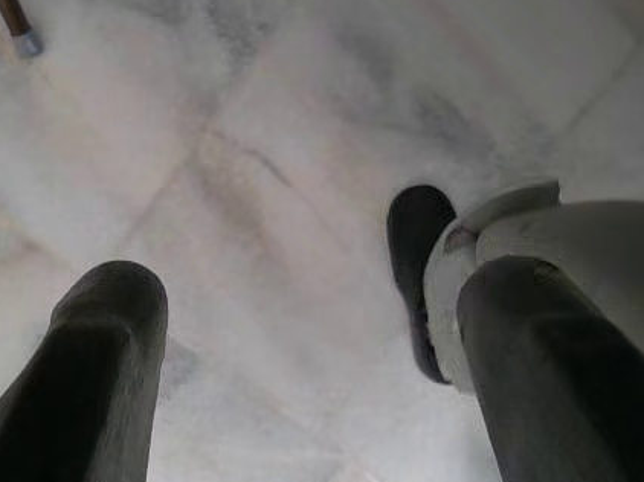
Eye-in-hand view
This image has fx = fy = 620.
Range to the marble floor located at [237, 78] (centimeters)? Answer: 60.6 centimeters
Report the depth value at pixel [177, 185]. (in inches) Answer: 24.1 inches
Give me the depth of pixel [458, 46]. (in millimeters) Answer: 603 millimeters
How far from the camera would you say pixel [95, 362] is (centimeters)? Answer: 6.9 centimeters
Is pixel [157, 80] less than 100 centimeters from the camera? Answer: Yep
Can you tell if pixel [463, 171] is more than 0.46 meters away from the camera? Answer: Yep
